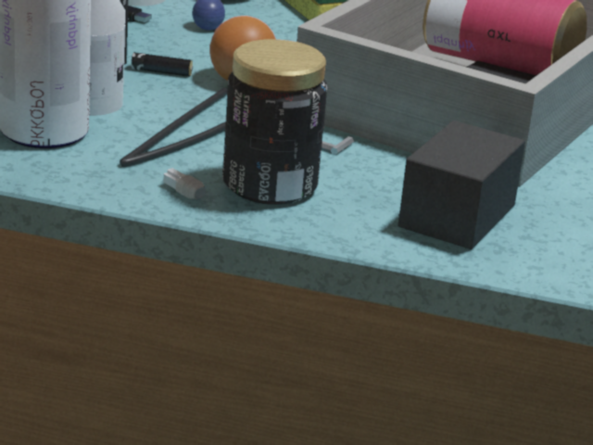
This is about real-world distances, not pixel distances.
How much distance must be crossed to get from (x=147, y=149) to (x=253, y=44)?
4.96 inches

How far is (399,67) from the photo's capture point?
1123mm

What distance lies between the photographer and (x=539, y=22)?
3.901 ft

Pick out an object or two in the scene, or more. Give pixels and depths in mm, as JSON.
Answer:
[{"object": "box", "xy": [460, 184], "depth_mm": 997}, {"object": "plug", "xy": [184, 184], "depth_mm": 1045}]

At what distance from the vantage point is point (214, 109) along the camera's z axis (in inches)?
46.85

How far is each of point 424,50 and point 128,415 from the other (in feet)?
2.65

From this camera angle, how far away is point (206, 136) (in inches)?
44.66

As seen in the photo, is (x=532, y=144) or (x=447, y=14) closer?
(x=532, y=144)

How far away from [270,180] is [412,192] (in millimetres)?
100

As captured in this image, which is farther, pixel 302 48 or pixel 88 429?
pixel 88 429

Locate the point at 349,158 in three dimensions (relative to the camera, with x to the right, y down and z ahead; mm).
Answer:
(40, -48, 1128)

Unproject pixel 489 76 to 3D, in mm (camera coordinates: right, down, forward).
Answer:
(142, -107, 1095)

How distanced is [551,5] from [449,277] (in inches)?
12.58

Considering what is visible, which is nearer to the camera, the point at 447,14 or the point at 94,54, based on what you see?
the point at 94,54

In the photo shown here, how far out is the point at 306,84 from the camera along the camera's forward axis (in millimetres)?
1012

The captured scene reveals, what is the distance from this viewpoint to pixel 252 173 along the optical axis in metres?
1.04

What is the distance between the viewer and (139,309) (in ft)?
7.17

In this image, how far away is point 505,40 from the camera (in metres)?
1.20
